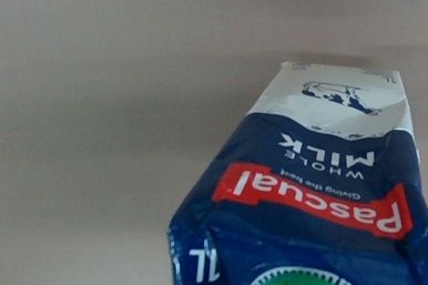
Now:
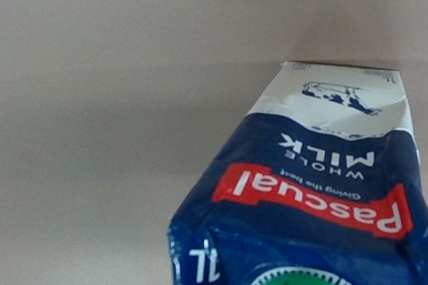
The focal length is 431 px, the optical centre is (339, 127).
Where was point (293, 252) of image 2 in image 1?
moved
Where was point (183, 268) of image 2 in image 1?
on the gripper
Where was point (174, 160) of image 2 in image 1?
[203, 164]
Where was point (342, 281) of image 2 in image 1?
moved
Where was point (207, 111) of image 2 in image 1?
[231, 124]
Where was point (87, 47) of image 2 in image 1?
[136, 74]
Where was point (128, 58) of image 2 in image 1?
[169, 82]
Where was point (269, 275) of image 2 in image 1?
moved
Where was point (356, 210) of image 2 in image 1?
moved
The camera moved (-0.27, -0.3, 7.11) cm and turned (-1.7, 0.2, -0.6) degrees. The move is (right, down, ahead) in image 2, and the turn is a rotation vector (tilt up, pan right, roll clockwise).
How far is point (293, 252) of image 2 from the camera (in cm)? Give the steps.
Match in image 1: it moved, so can't triangulate
Depth: about 11.1 cm
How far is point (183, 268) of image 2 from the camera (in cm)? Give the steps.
Match in image 1: it moves with the camera, so can't triangulate
Depth: about 11.4 cm
